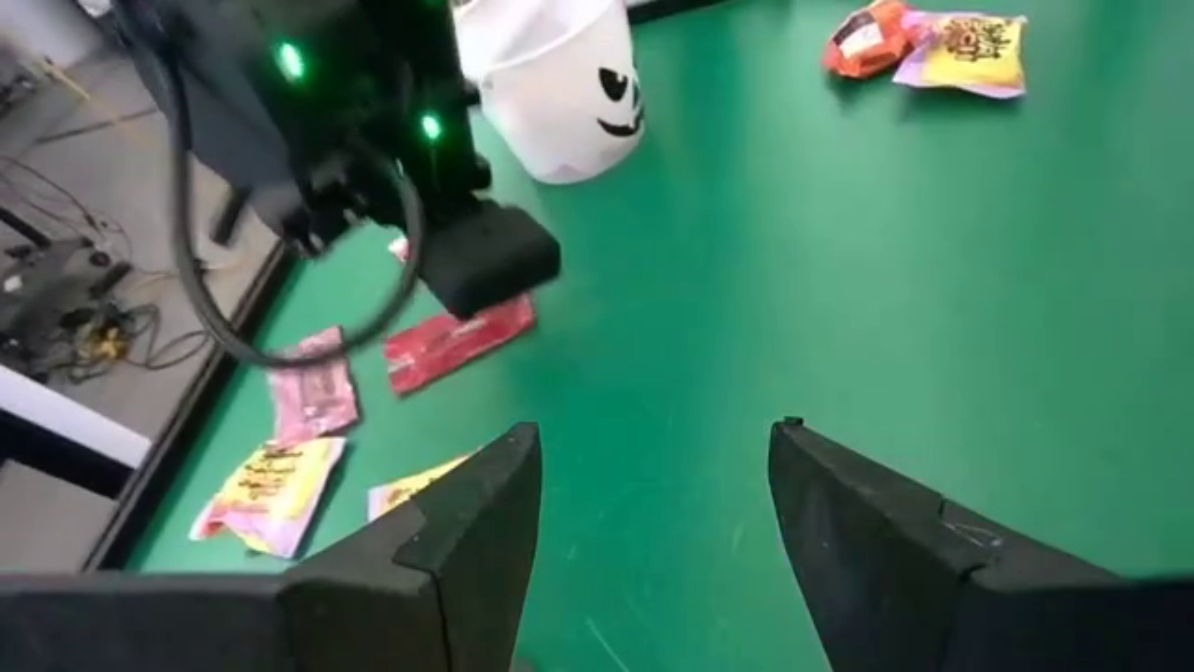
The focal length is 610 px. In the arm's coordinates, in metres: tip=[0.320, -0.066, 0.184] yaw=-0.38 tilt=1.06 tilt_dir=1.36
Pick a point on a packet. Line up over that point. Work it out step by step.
Packet: at (263, 503)
Spot straight below the gripper: (759, 665)
Offset right in the image ~ -0.290 m
Offset up in the image ~ 0.106 m
Image right, in the arm's axes = (cos(yaw), sin(yaw)) = (cos(-0.38), sin(-0.38)) = (0.929, -0.371)
Image up, in the arm's axes = (-sin(yaw), cos(yaw)) = (0.371, 0.929)
Move = offset right * image right + offset up * image up = -0.290 * (0.929, -0.371) + 0.106 * (0.371, 0.929) = (-0.230, 0.206) m
New position = tip + move = (0.320, -0.066) + (-0.230, 0.206) = (0.090, 0.140) m
Distance to move = sqrt((-0.230)**2 + 0.206**2) = 0.309 m
Lined up to begin with (within 0.02 m)? 0.309 >= 0.02, so no
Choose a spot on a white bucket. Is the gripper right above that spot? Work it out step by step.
White bucket: at (562, 101)
Spot straight below the gripper: (759, 665)
Offset right in the image ~ -0.073 m
Offset up in the image ~ 0.345 m
Image right, in the arm's axes = (cos(yaw), sin(yaw)) = (cos(-0.38), sin(-0.38)) = (0.929, -0.371)
Image up, in the arm's axes = (-sin(yaw), cos(yaw)) = (0.371, 0.929)
Move = offset right * image right + offset up * image up = -0.073 * (0.929, -0.371) + 0.345 * (0.371, 0.929) = (0.060, 0.348) m
New position = tip + move = (0.320, -0.066) + (0.060, 0.348) = (0.380, 0.282) m
Distance to move = sqrt(0.060**2 + 0.348**2) = 0.353 m
Lined up (within 0.02 m)? 0.353 >= 0.02, so no
